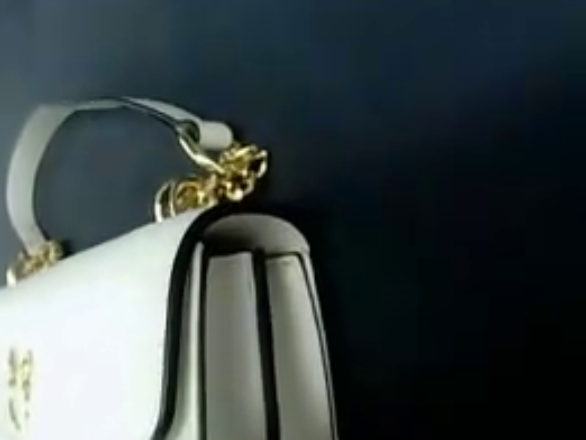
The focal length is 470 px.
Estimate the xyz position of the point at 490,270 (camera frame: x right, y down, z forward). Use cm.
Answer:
(4.8, 0.9, 10.7)

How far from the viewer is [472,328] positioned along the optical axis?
0.109m

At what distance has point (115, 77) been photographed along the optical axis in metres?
0.213

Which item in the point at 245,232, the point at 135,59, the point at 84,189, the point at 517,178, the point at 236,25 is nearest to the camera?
the point at 517,178

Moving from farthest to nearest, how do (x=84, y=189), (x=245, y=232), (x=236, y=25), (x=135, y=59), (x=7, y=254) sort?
(x=7, y=254) > (x=84, y=189) > (x=135, y=59) > (x=236, y=25) > (x=245, y=232)

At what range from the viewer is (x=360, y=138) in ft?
0.433

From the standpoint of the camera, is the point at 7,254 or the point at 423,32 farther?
the point at 7,254

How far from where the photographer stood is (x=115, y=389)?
0.334 ft

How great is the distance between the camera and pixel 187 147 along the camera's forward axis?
15.2 centimetres

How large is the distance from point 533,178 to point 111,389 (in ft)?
0.372

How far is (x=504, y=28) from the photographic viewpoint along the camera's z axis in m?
0.105

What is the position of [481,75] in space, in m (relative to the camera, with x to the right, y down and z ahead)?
(0.048, -0.038, 0.110)

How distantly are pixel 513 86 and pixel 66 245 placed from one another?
0.231 metres

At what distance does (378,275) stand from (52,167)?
213 mm

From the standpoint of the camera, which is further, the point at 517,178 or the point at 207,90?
the point at 207,90

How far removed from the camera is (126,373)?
101 millimetres

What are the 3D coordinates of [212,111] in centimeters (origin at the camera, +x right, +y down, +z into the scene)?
(-2.7, -4.0, 17.0)

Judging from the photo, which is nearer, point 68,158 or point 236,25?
point 236,25

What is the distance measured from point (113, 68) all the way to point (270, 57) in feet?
0.330

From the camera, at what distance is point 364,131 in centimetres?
13.1

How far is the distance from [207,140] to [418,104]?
6.9cm

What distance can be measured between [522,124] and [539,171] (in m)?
0.011

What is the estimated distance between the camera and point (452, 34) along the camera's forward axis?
0.114 m
